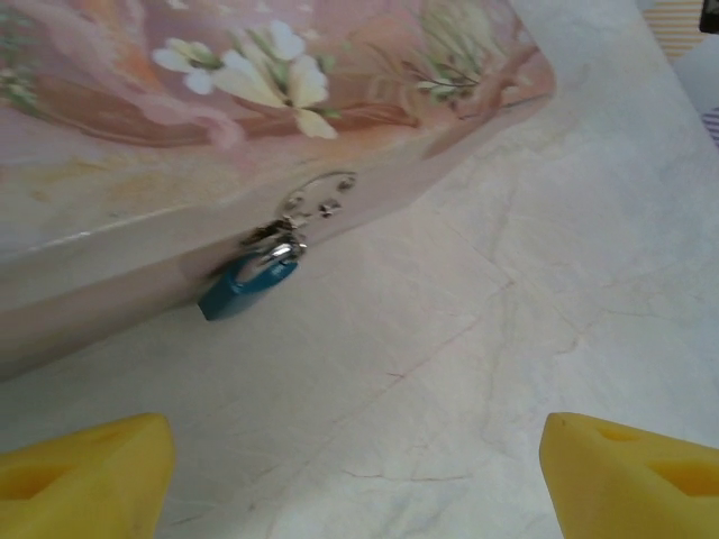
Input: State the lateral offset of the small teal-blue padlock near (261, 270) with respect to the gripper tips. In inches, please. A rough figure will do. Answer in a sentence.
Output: The TCP must translate sideways to align with the small teal-blue padlock near (261, 270), by 1in left.
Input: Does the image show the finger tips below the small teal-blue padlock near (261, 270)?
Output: Yes.
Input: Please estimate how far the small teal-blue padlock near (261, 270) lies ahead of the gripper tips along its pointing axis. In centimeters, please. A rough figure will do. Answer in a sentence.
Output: To be level with the small teal-blue padlock near (261, 270), the gripper must still advance 4cm.
